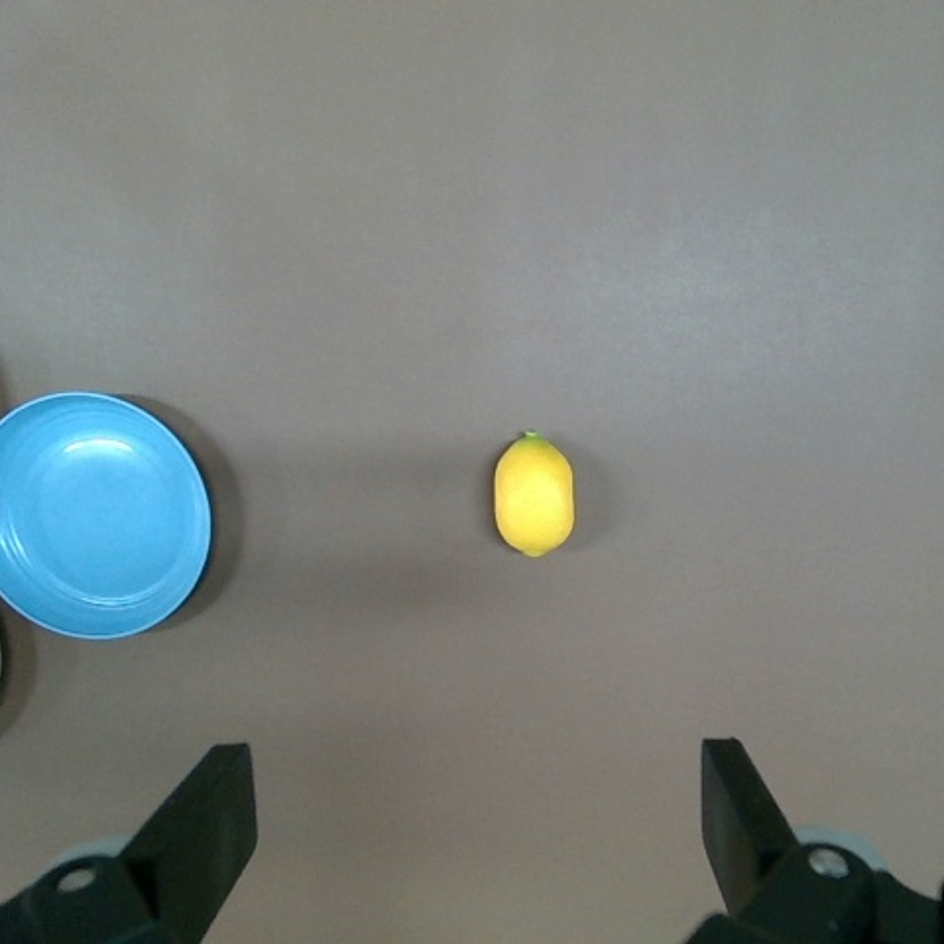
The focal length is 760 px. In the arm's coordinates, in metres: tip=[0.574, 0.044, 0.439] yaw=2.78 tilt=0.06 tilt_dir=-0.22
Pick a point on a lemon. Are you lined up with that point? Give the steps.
Lemon: at (531, 472)
Where the gripper would land: (541, 493)
Offset right in the image ≈ -0.006 m
Offset up in the image ≈ 0.014 m
Image right, in the arm's axes = (cos(yaw), sin(yaw)) = (cos(2.78), sin(2.78)) = (-0.935, 0.354)
Image up, in the arm's axes = (-sin(yaw), cos(yaw)) = (-0.354, -0.935)
Move = offset right * image right + offset up * image up = -0.006 * (-0.935, 0.354) + 0.014 * (-0.354, -0.935) = (0.001, -0.015) m
Goal = tip + move = (0.574, 0.044) + (0.001, -0.015) = (0.575, 0.029) m
Length of the move = sqrt(0.001^2 + (-0.015)^2) = 0.015 m
Lined up (within 0.02 m)? 0.015 < 0.02, so yes
